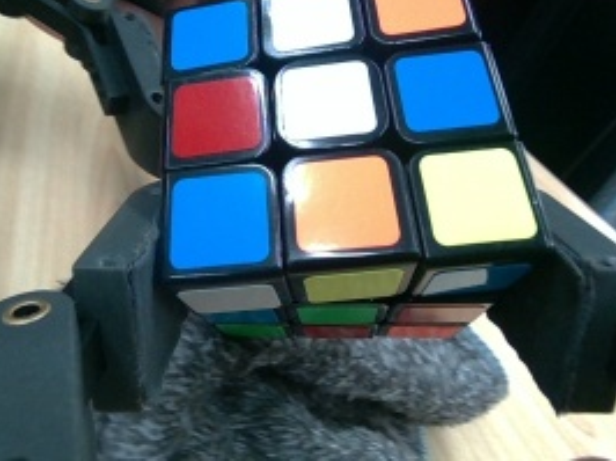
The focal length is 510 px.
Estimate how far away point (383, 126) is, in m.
0.081
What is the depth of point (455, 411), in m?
0.175
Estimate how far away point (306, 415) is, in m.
0.154
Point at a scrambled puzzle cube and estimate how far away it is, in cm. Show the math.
Location: (341, 123)
Edge pixels: (165, 151), (522, 151)
Apparent span = 522 − 165 = 357 px
True span ≈ 5.7 cm
Distance = focal length × true span ÷ apparent span = 510 × 5.7 ÷ 357 = 8.1 cm
